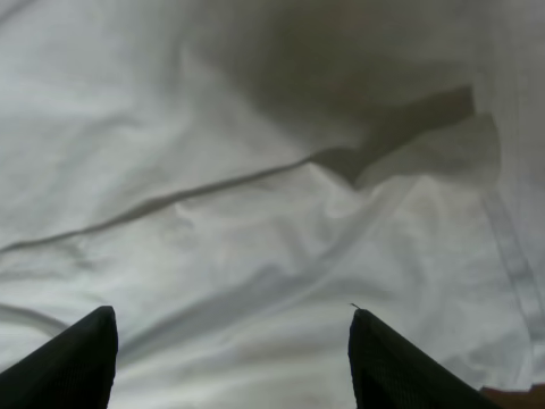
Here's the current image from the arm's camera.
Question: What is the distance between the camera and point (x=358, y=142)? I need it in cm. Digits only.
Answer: 19.2

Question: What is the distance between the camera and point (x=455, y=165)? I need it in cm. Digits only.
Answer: 19.7

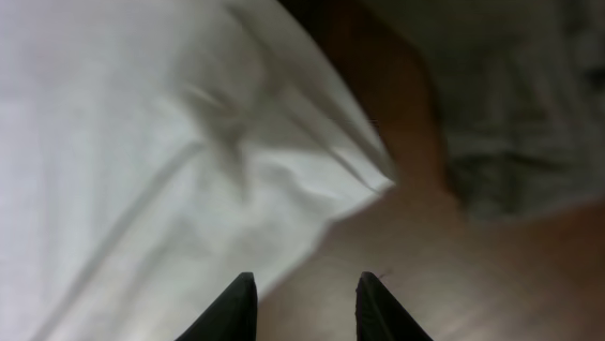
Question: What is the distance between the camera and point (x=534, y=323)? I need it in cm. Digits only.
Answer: 16.3

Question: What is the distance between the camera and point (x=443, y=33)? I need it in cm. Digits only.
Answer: 13.0

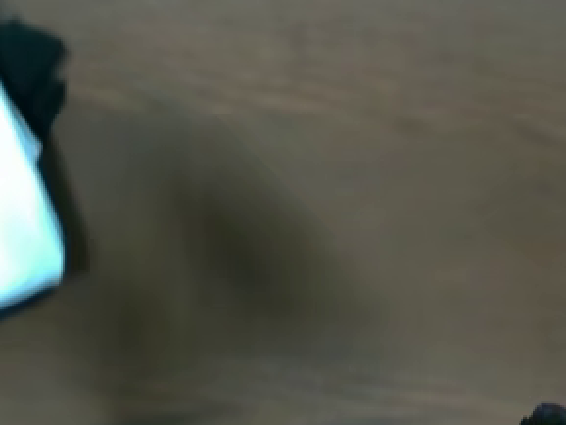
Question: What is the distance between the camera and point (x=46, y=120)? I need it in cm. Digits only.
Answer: 38.0

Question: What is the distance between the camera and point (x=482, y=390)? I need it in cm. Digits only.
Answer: 35.0

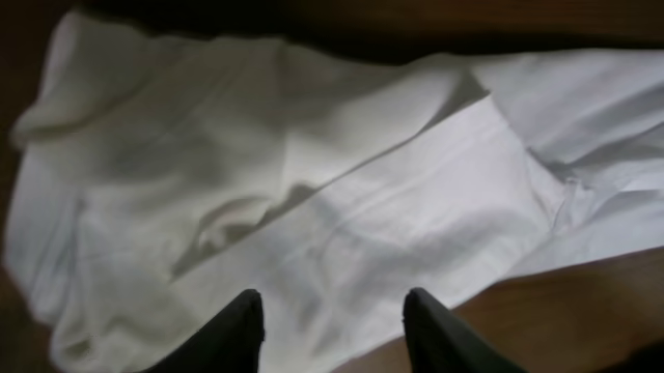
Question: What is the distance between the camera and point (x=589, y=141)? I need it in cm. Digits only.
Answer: 21.6

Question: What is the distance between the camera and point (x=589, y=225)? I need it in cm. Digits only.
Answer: 24.2

